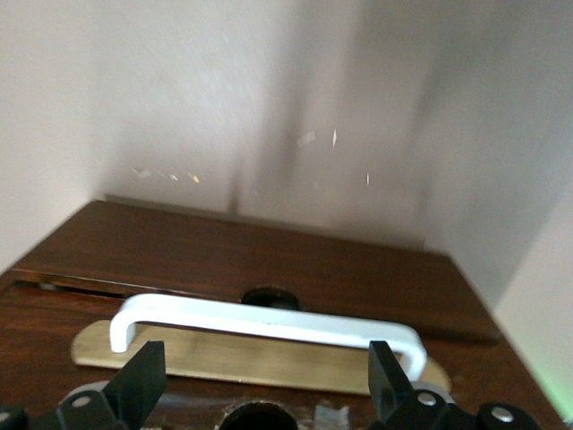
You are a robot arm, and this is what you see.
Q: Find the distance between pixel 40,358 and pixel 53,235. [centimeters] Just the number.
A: 10.8
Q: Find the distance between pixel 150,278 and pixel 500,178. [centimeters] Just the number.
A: 29.5
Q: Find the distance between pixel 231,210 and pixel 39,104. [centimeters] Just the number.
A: 17.3
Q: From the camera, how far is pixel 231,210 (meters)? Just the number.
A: 0.317
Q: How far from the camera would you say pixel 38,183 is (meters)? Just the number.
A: 0.303
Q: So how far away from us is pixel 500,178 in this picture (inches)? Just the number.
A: 11.9
